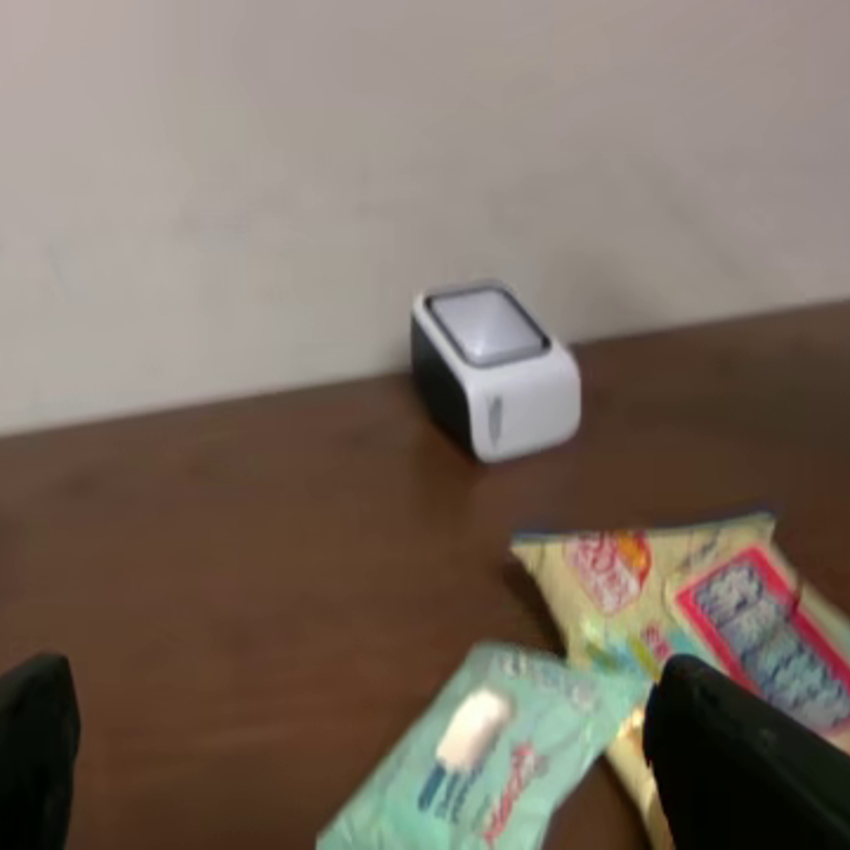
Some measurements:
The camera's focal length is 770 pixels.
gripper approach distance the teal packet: 133mm.
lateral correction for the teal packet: 53mm right.
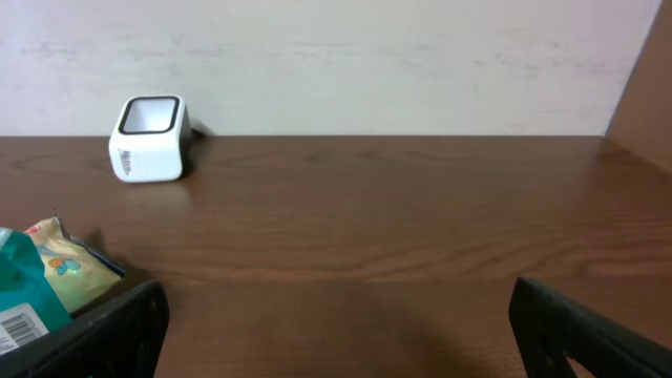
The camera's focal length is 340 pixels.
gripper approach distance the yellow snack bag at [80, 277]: 125mm.
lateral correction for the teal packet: 164mm left.
